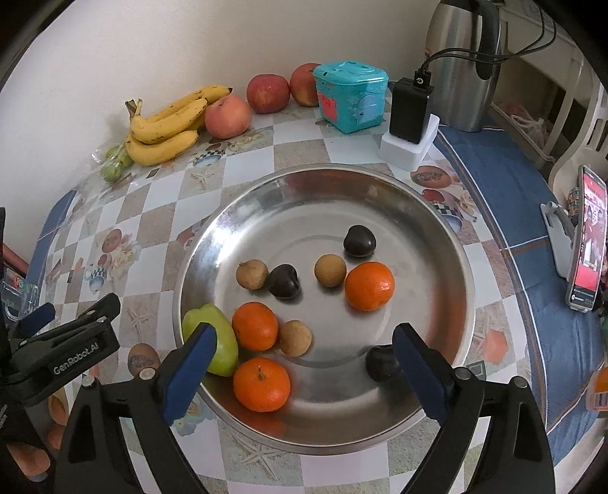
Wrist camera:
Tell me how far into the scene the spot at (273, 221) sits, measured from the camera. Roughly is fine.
225 mm

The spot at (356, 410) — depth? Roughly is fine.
140 mm

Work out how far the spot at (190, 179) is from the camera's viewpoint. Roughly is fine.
278 mm

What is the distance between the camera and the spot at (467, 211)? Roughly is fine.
199 mm

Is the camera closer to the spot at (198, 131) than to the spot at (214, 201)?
No

